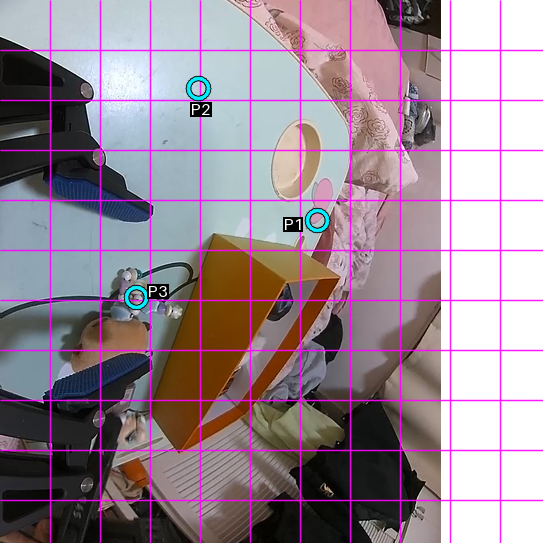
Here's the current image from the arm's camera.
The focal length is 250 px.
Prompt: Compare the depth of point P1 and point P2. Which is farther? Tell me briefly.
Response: Point P1, it's more distant.

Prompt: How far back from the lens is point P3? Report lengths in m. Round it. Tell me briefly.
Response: Around 0.14 metres.

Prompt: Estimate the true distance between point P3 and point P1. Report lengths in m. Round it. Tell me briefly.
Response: Just about 0.23 metres.

